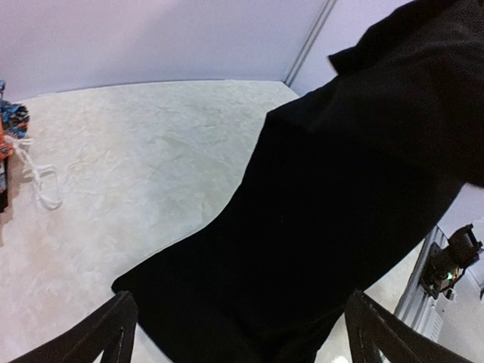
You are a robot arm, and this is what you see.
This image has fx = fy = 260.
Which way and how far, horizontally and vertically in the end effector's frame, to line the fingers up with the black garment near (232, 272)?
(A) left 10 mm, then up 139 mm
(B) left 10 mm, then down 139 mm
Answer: (B)
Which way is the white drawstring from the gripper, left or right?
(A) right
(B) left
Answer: (B)
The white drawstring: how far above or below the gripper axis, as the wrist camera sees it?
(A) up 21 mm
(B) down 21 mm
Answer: (A)
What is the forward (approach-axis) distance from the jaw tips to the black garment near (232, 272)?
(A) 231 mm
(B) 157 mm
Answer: (B)
